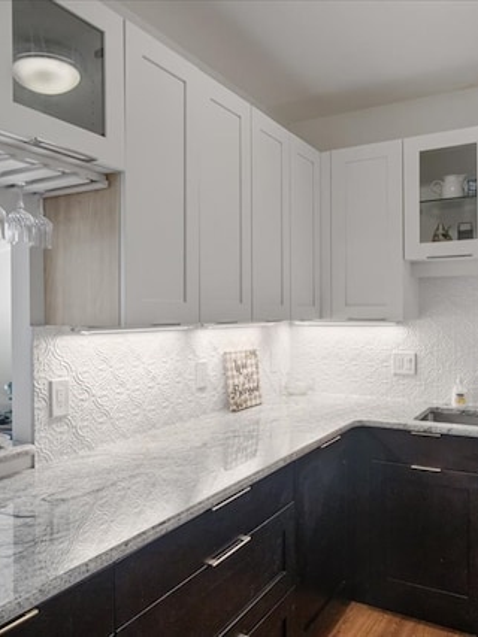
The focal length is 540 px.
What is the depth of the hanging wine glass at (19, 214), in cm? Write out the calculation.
Endpoints: (20, 187), (20, 243)
Physical size ≈ 15.5 cm
Size in the image = 243 - 187 = 56 px
Distance = focal length * physical size / size in the image = 540 * 15.5 / 56 = 149.5 cm
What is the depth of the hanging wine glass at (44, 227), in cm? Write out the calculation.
Endpoints: (41, 209), (41, 248)
Physical size ≈ 11.2 cm
Size in the image = 248 - 209 = 39 px
Distance = focal length * physical size / size in the image = 540 * 11.2 / 39 = 155.1 cm
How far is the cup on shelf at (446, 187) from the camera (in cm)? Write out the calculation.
Endpoints: (430, 186), (465, 186)
Physical size ≈ 17.1 cm
Size in the image = 465 - 430 = 35 px
Distance = focal length * physical size / size in the image = 540 * 17.1 / 35 = 263.8 cm
